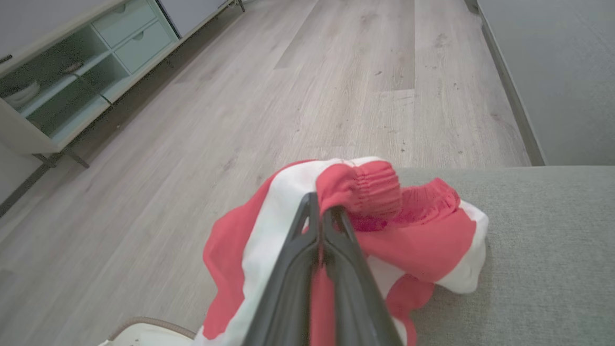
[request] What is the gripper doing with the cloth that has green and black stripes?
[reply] The cloth is red and white; it is being gripped.
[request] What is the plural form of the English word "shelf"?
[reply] The plural is "shelves".
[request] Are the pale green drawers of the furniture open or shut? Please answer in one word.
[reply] Shut
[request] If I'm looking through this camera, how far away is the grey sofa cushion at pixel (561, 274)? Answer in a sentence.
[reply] From the lens, the grey sofa cushion at pixel (561, 274) is about 0.175 meters away.
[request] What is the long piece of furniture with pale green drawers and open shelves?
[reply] A low cabinet.
